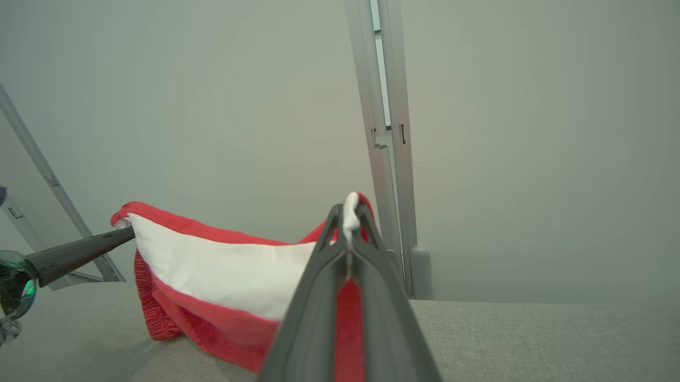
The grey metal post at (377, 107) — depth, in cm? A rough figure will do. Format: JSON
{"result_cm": 45}
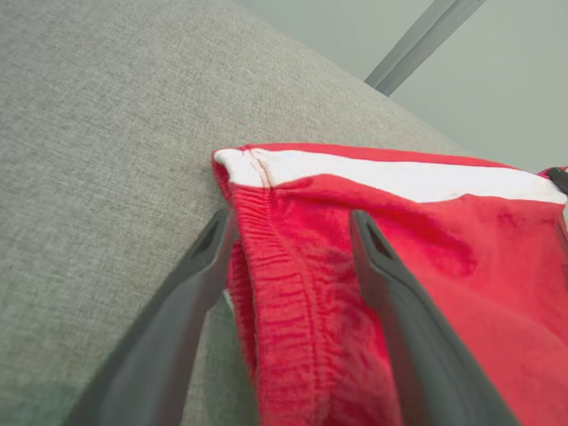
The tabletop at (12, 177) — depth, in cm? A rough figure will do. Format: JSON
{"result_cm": 9}
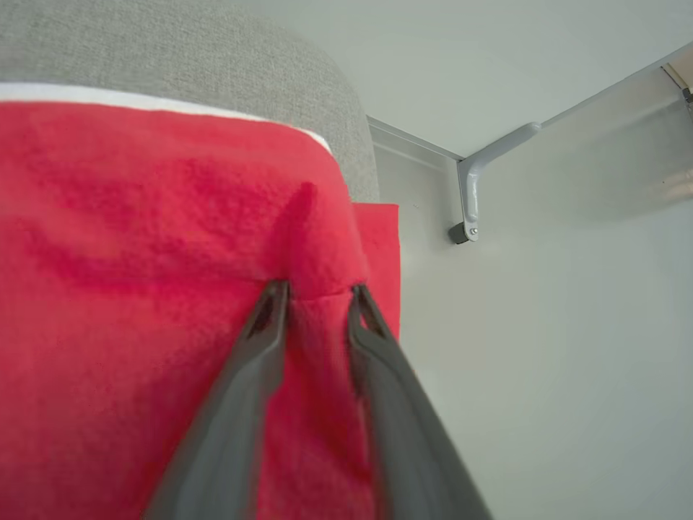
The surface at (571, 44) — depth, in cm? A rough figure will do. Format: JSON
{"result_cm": 64}
